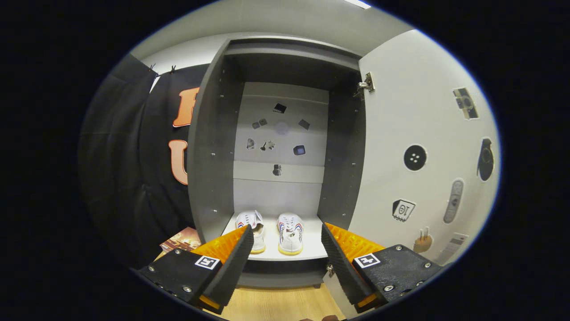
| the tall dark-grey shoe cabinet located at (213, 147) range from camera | 12.5 inches |
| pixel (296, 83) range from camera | 19.3 inches |
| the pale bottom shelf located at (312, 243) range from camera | 14.7 inches |
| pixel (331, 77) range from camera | 14.6 inches |
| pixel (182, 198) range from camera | 26.9 inches |
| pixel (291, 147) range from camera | 21.2 inches |
